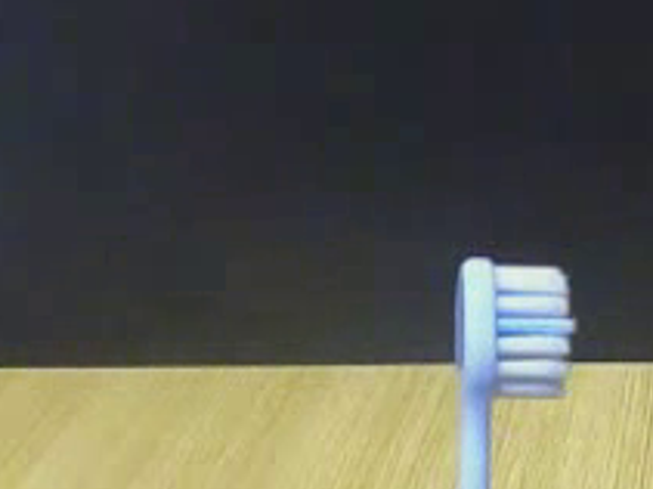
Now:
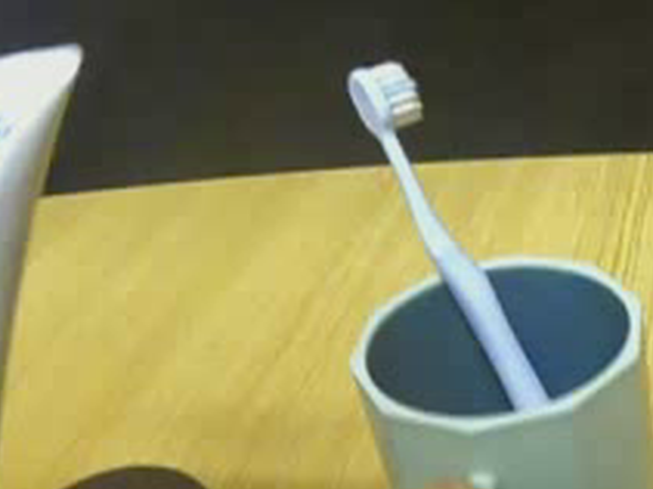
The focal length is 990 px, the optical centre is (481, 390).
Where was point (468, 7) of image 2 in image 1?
[498, 215]
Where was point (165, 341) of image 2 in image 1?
out of view
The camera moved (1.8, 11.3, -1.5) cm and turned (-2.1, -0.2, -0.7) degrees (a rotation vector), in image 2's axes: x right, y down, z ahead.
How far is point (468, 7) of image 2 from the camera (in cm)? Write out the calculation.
In image 1: (498, 215)
Lens distortion: too large to triangulate
Depth ≈ 47.8 cm
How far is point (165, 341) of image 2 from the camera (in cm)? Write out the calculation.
In image 1: out of view, so can't triangulate
Depth ≈ 47.4 cm
